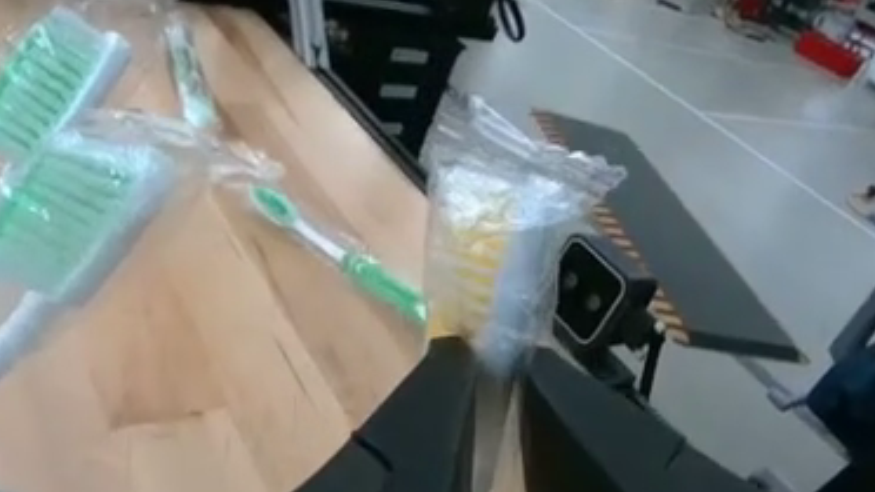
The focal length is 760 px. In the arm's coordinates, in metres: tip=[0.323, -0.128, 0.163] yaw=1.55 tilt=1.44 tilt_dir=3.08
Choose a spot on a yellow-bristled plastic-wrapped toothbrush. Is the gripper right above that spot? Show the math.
Yellow-bristled plastic-wrapped toothbrush: pixel (495, 260)
Spot straight below the gripper: (495, 377)
Error right in the picture ~ -0.004 m
Error up in the picture ~ 0.007 m
Picture right, in the arm's axes = (cos(yaw), sin(yaw)) = (cos(1.55), sin(1.55)) = (0.021, 1.000)
Picture up, in the arm's axes = (-sin(yaw), cos(yaw)) = (-1.000, 0.021)
Move = error right * picture right + error up * picture up = -0.004 * (0.021, 1.000) + 0.007 * (-1.000, 0.021) = (-0.007, -0.004) m
Goal = tip + move = (0.323, -0.128) + (-0.007, -0.004) = (0.316, -0.132) m
Length of the move = sqrt((-0.007)**2 + (-0.004)**2) = 0.008 m
Lined up (within 0.02 m)? 0.008 < 0.02, so yes
